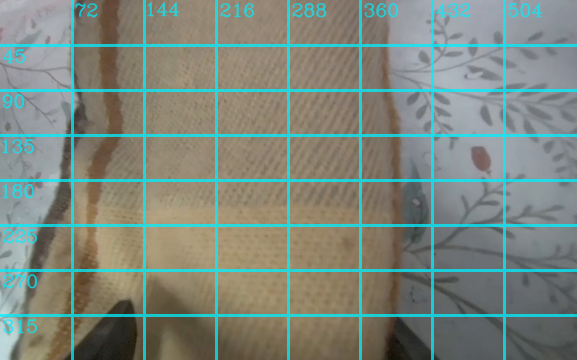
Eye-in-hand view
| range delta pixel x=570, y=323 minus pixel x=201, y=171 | 3 cm |
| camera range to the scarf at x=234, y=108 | 9 cm |
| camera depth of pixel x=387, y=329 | 9 cm |
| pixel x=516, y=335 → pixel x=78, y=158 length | 17 cm |
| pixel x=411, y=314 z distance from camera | 14 cm |
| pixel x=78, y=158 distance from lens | 11 cm |
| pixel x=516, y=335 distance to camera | 13 cm |
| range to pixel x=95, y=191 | 10 cm |
